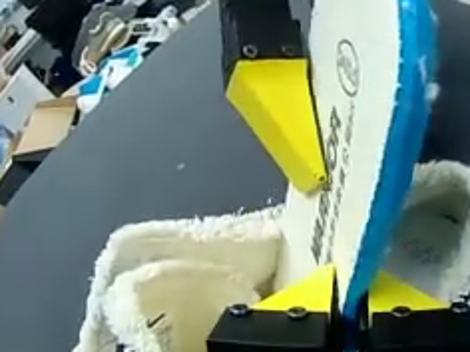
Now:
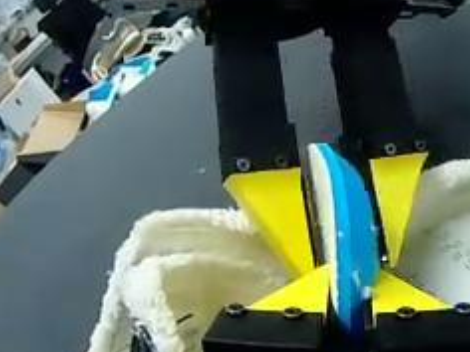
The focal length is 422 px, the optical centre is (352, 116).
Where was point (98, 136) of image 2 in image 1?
[90, 130]
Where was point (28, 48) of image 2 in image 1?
[18, 45]
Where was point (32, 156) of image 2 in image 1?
[27, 154]
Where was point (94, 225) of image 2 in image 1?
[86, 224]
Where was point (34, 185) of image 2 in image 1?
[31, 183]
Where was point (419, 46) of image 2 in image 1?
hidden
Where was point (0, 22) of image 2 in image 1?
out of view
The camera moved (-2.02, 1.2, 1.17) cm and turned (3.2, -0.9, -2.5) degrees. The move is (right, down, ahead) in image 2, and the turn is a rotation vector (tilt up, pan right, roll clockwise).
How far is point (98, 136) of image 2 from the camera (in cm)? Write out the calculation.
Match in image 1: (90, 130)
Lens distortion: too large to triangulate
Depth by eye ≈ 48.4 cm
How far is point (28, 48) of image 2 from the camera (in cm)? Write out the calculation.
Match in image 1: (18, 45)
Lens distortion: too large to triangulate
Depth by eye ≈ 336.8 cm
